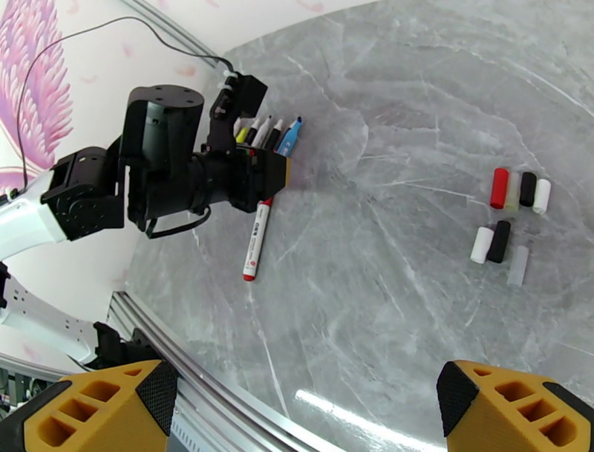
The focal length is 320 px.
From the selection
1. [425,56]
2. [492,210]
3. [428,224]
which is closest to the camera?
[492,210]

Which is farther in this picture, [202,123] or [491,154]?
[202,123]

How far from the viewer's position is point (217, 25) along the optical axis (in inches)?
26.70

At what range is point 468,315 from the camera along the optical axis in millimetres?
251

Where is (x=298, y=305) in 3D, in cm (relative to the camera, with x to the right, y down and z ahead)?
(-0.7, 9.2, 36.6)

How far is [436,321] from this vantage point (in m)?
0.268

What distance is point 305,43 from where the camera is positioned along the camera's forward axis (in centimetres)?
55.5

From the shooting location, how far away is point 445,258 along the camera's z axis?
0.928ft

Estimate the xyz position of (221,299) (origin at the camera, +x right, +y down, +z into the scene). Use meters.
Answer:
(-0.123, 0.105, 0.448)

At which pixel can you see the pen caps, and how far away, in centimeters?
(512, 194), 24.7 centimeters

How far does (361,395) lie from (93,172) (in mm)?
330

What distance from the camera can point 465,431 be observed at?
67mm

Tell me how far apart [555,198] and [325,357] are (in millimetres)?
295

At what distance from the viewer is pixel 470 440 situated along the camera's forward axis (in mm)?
63

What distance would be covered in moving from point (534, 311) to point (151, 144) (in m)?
0.358

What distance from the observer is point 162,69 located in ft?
2.367

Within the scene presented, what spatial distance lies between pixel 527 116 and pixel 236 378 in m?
0.488

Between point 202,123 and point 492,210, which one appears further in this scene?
point 202,123
